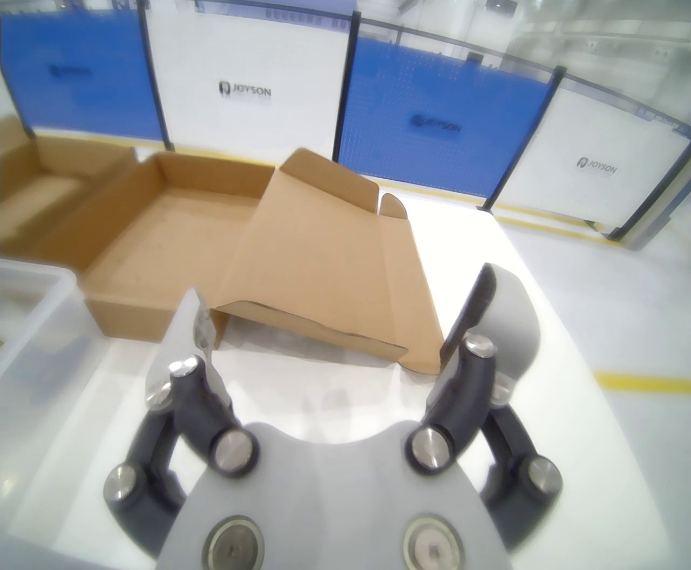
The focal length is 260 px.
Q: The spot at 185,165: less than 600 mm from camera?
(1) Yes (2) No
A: 1
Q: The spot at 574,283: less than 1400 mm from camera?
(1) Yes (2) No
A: 2
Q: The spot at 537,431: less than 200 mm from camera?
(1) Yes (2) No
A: 2
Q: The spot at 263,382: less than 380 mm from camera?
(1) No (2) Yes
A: 2
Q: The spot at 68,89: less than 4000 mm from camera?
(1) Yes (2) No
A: 1
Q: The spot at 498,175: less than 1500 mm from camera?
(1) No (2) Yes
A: 1
